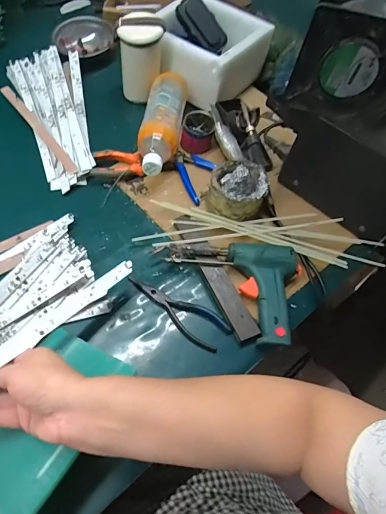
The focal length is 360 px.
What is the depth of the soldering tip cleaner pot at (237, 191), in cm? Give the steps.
Edges: (205, 193), (269, 193)
True size across the line of sight ≈ 9.7 cm
Size in the image = 269 - 205 = 64 px
Depth = focal length * true size / size in the image = 360 * 9.7 / 64 = 54.6 cm
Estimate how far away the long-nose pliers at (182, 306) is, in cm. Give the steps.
Edges: (128, 277), (231, 332)
True size across the line of sight ≈ 16.2 cm
Size in the image = sqrt((231 - 128)^2 + (332 - 277)^2) = 117 px
Depth = focal length * true size / size in the image = 360 * 16.2 / 117 = 49.8 cm
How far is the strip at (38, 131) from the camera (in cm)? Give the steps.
Edges: (4, 86), (76, 174)
True size across the line of sight ≈ 20.3 cm
Size in the image = sqrt((76 - 4)^2 + (174 - 86)^2) = 114 px
Depth = focal length * true size / size in the image = 360 * 20.3 / 114 = 64.1 cm
